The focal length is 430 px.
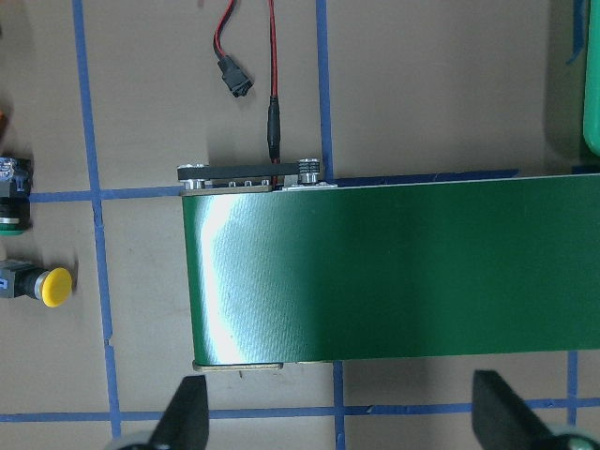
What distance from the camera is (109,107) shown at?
0.435m

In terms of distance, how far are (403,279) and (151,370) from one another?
28.4 centimetres

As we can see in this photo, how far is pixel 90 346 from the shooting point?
0.461 metres

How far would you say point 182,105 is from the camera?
0.432m

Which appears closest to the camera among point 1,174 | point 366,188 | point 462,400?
point 366,188

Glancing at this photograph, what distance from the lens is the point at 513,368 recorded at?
444 mm

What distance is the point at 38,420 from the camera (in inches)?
18.56

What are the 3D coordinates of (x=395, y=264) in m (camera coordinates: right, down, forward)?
(0.078, 0.032, 0.367)

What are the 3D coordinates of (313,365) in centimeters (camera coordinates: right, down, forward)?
(1.1, 14.4, 45.3)

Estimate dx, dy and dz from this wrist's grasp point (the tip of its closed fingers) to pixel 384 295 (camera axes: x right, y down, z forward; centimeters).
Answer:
(5.7, 0.1, 20.9)

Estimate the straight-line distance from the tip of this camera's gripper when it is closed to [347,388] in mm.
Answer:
316

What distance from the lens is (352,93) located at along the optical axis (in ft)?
1.394

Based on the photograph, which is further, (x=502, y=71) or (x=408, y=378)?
(x=408, y=378)

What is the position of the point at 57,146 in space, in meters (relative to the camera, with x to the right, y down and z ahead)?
(-0.249, -0.081, 0.442)

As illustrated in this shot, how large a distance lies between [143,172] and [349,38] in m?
0.242

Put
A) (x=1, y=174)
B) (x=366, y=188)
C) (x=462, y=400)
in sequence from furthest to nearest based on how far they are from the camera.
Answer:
(x=462, y=400), (x=1, y=174), (x=366, y=188)

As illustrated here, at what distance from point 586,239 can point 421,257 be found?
0.136 m

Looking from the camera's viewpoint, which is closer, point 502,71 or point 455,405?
point 502,71

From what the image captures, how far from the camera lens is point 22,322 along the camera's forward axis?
462mm

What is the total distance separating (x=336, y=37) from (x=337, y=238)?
201 millimetres

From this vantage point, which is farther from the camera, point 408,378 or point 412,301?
point 408,378

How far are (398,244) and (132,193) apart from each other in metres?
0.270

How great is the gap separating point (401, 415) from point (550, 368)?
159 millimetres

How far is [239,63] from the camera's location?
42.6 cm

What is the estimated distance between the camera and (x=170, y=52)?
0.427 m

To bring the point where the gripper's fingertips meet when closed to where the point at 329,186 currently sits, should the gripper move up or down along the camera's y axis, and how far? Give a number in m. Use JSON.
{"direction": "up", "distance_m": 0.092}

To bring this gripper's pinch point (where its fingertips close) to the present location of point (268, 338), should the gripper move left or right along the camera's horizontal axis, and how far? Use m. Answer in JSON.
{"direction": "left", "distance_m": 0.042}
